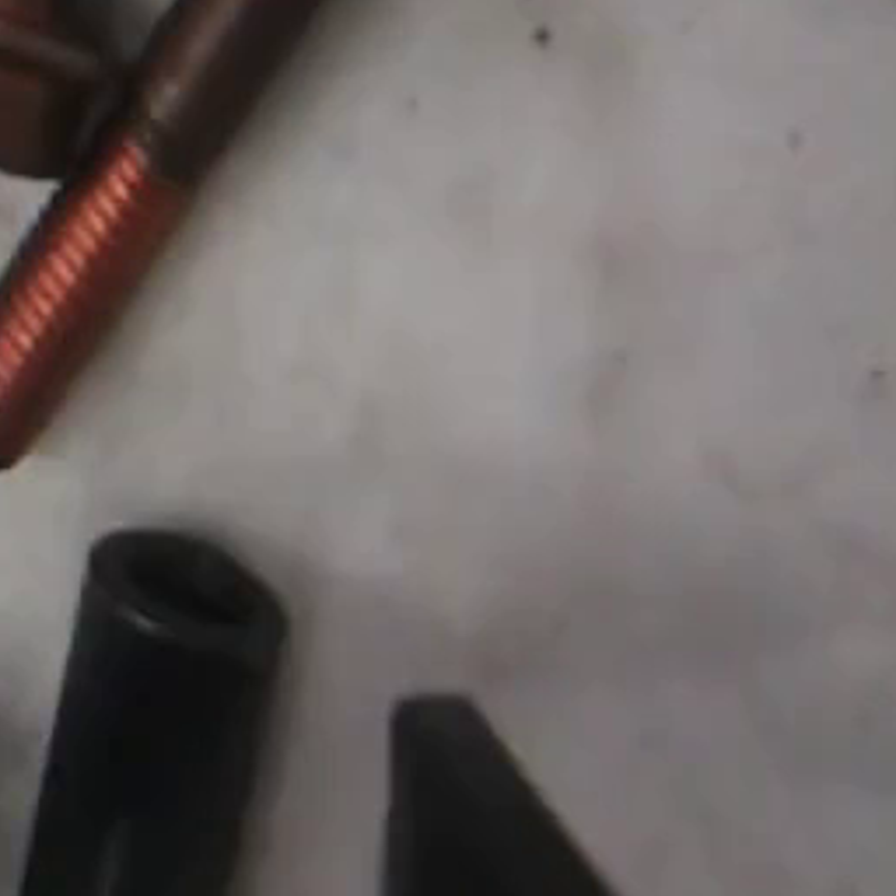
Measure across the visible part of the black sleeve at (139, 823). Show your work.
Physical size ≈ 1.6 cm
Edge pixels: (38, 802), (240, 845)
Size in the image = √((240 − 38)² + (845 − 802)²) = 207 px
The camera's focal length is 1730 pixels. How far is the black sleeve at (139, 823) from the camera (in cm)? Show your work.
Depth = focal length × physical size ÷ size in the image = 1730 × 1.6 ÷ 207 = 13.4 cm
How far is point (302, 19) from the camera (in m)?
0.125
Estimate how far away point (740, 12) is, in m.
0.126
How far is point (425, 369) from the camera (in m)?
0.136
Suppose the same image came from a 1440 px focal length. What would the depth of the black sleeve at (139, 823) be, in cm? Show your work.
Depth = focal length × physical size ÷ size in the image = 1440 × 1.6 ÷ 207 = 11.1 cm
